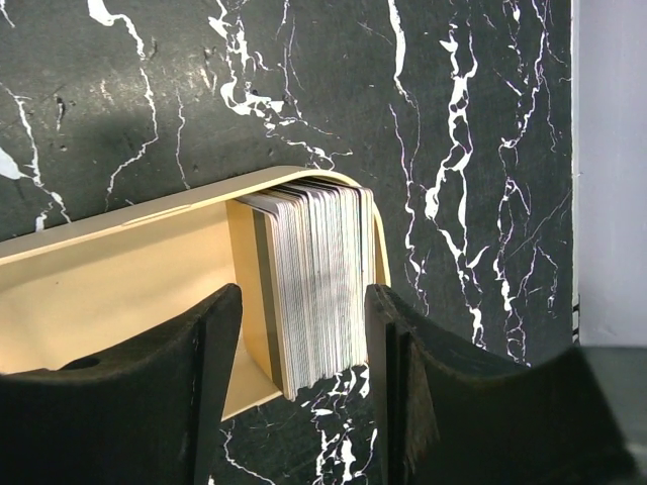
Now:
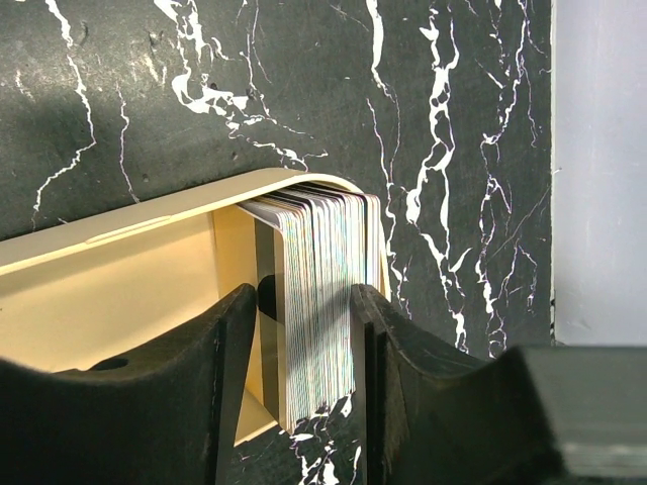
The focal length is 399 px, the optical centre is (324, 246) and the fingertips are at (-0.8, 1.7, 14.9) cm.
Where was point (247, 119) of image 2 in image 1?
[282, 121]
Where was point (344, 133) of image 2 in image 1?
[367, 135]
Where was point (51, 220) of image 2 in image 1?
[120, 201]
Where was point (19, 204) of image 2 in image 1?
[97, 186]
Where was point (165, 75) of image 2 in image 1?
[215, 83]
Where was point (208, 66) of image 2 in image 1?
[251, 75]
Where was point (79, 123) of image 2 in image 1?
[146, 122]
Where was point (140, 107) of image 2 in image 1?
[194, 109]
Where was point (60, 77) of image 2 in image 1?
[133, 84]
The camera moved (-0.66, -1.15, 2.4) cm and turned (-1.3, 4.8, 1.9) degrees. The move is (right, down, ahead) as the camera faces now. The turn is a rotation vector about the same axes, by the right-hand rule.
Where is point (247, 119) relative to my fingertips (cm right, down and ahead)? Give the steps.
In image 1: (282, 121)
Lens distortion: small
With the camera's turn undone = (282, 121) rotated by (1.3, -4.8, -1.9) degrees = (243, 111)
Shift in y = 111 - 119 = -8 px, too small to triangulate
Depth by eye: about 17.4 cm
Right of the camera = (x - centre x) * depth / focal length = (247 - 324) * 17.4 / 399 = -3.4 cm
Down from the camera = (y - centre y) * depth / focal length = (119 - 246) * 17.4 / 399 = -5.5 cm
From the fingertips = (right, down, depth) - fingertips = (-3.4, -5.5, 17.4) - (-0.8, 1.7, 14.9) = (-2.6, -7.2, 2.5) cm
If I closed now, would that point be between the fingertips? no
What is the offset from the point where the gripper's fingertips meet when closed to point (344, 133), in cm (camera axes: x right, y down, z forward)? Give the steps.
In image 1: (367, 135)
Lens distortion: small
With the camera's turn undone = (367, 135) rotated by (1.3, -4.8, -1.9) degrees = (330, 125)
Shift in x = 330 - 344 = -14 px
Pixels from centre = 330 - 324 = 6 px
Depth = (focal length * move right - pixels from centre * move ahead) / shift = (399 * (-0.66) - 6 * 2.4) / (-14) = (-263.34 - 14.4) / (-14) = -277.74 / (-14) = 19.8 cm
Right of the camera = (x - centre x) * depth / focal length = (344 - 324) * 19.8 / 399 = 1.0 cm
Down from the camera = (y - centre y) * depth / focal length = (133 - 246) * 19.8 / 399 = -5.6 cm
From the fingertips = (right, down, depth) - fingertips = (1.0, -5.6, 19.8) - (-0.8, 1.7, 14.9) = (1.8, -7.3, 4.9) cm
If I closed now, would that point be between the fingertips? no
